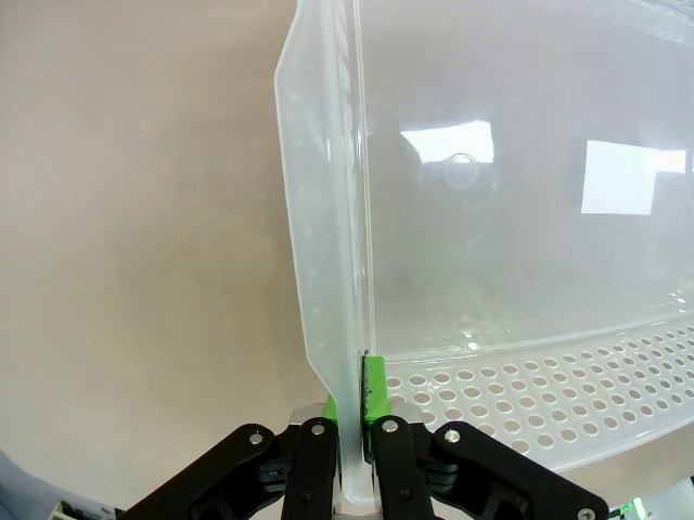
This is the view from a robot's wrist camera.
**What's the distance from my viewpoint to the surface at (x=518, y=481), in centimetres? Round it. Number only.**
7

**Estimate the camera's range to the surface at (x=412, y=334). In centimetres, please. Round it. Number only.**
20

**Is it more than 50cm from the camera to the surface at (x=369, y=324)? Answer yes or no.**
no

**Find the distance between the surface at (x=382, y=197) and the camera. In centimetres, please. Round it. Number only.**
17

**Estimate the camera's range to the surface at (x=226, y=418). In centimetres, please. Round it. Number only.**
23

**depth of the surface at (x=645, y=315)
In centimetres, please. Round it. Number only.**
20

